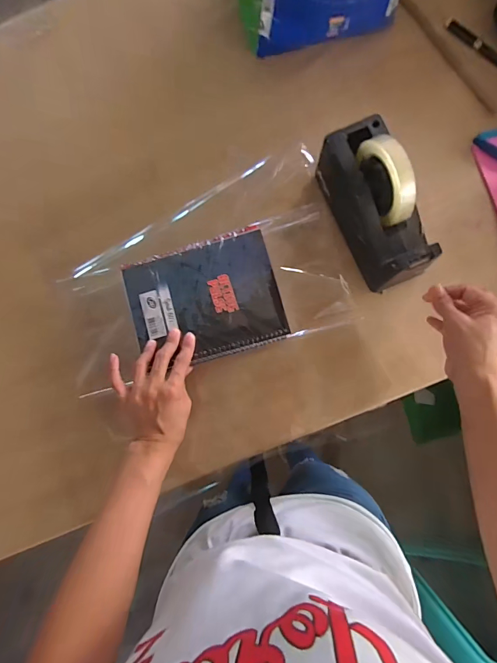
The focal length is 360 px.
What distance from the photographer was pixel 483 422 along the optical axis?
0.37m

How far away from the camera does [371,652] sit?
18.9 centimetres

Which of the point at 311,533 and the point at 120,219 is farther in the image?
the point at 120,219

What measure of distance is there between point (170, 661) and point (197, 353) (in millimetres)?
303

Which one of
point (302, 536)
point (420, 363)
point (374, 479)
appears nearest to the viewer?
point (302, 536)

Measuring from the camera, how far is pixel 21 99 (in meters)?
0.54

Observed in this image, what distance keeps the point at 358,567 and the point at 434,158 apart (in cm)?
53.9

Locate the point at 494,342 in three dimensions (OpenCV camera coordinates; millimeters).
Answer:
(246, 10, 383)

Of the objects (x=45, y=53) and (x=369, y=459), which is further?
(x=369, y=459)

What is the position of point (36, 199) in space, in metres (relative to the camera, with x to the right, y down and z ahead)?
(-0.338, -0.211, 0.547)

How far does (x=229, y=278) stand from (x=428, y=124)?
386 mm

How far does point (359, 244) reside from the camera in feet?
1.61

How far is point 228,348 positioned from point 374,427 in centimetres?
108.5

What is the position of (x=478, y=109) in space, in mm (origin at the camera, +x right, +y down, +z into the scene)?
(336, -328, 548)

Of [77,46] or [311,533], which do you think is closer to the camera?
[311,533]

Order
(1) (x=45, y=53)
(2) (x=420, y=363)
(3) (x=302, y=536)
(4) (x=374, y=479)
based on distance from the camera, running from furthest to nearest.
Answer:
(4) (x=374, y=479) > (1) (x=45, y=53) > (2) (x=420, y=363) > (3) (x=302, y=536)

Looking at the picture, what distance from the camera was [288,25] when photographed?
1.666 feet

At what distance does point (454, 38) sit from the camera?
1.815 feet

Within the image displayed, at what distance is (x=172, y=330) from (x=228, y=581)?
28.4 centimetres

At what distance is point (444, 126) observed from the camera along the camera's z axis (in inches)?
21.55

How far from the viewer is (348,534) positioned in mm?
400

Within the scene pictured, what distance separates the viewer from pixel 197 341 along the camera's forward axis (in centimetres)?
46.9

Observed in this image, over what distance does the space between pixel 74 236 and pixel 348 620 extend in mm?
618
